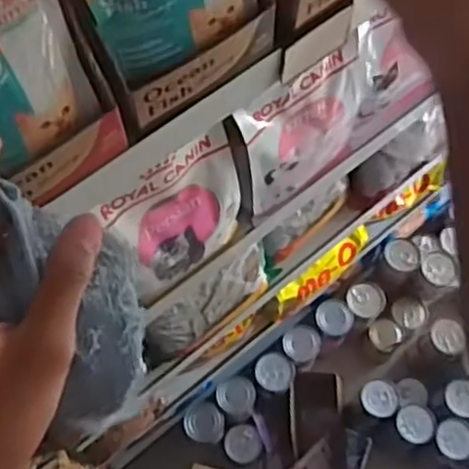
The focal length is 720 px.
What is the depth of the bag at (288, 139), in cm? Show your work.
Edge pixels: (348, 43), (254, 216)
Physical size ≈ 18.6 cm
Apparent size = √((348 − 254)² + (216 − 43)²) = 197 px
Distance from the camera = focal length × physical size / apparent size = 720 × 18.6 / 197 = 68.0 cm
